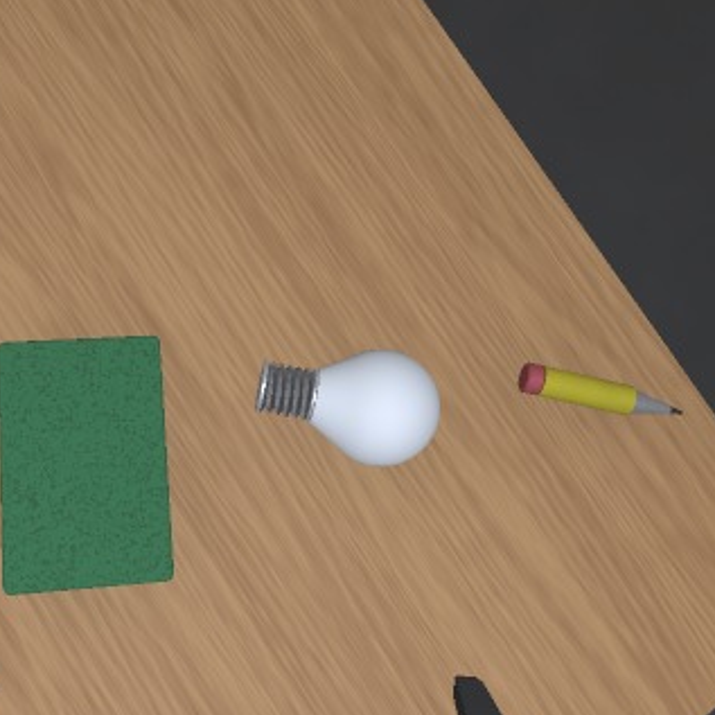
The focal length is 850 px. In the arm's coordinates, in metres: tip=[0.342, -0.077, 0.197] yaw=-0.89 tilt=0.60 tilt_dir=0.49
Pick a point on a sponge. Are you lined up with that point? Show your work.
Sponge: pixel (82, 465)
Spot straight below the gripper: (189, 603)
Offset right in the picture ≈ -0.051 m
Offset up in the picture ≈ 0.061 m
Picture right, in the arm's axes = (cos(yaw), sin(yaw)) = (cos(-0.89), sin(-0.89)) = (0.629, -0.777)
Picture up, in the arm's axes = (-sin(yaw), cos(yaw)) = (0.777, 0.629)
Move = offset right × picture right + offset up × picture up = -0.051 × (0.629, -0.777) + 0.061 × (0.777, 0.629) = (0.015, 0.078) m
Target = tip + move = (0.342, -0.077) + (0.015, 0.078) = (0.357, 0.001) m
Distance to move = √(0.015² + 0.078²) = 0.079 m
Lined up (within 0.02 m)? 0.079 ≥ 0.02, so no
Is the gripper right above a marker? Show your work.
Marker: pixel (589, 391)
Spot straight below the gripper: (189, 603)
Offset right in the picture ≈ 0.200 m
Offset up in the picture ≈ 0.110 m
Picture right, in the arm's axes = (cos(yaw), sin(yaw)) = (cos(-0.89), sin(-0.89)) = (0.629, -0.777)
Picture up, in the arm's axes = (-sin(yaw), cos(yaw)) = (0.777, 0.629)
Move = offset right × picture right + offset up × picture up = 0.200 × (0.629, -0.777) + 0.110 × (0.777, 0.629) = (0.211, -0.086) m
Target = tip + move = (0.342, -0.077) + (0.211, -0.086) = (0.553, -0.163) m
Distance to move = √(0.211² + (-0.086)²) = 0.228 m
Lined up (within 0.02 m)? 0.228 ≥ 0.02, so no
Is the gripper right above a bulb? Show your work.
Bulb: pixel (359, 404)
Spot straight below the gripper: (189, 603)
Offset right in the picture ≈ 0.072 m
Offset up in the picture ≈ 0.090 m
Picture right, in the arm's axes = (cos(yaw), sin(yaw)) = (cos(-0.89), sin(-0.89)) = (0.629, -0.777)
Picture up, in the arm's axes = (-sin(yaw), cos(yaw)) = (0.777, 0.629)
Move = offset right × picture right + offset up × picture up = 0.072 × (0.629, -0.777) + 0.090 × (0.777, 0.629) = (0.115, 0.001) m
Target = tip + move = (0.342, -0.077) + (0.115, 0.001) = (0.457, -0.076) m
Distance to move = √(0.115² + 0.001²) = 0.115 m
Lined up (within 0.02 m)? 0.115 ≥ 0.02, so no
